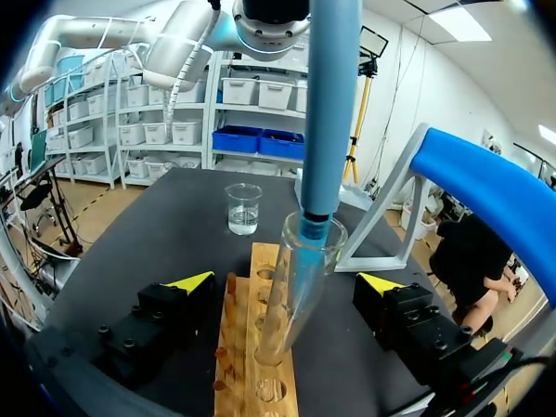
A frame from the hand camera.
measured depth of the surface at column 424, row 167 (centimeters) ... 19.1
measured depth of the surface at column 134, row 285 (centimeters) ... 22.3
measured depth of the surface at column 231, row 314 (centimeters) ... 18.4
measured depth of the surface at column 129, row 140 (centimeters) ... 157.9
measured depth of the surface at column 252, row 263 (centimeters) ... 20.3
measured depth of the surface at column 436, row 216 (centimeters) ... 223.5
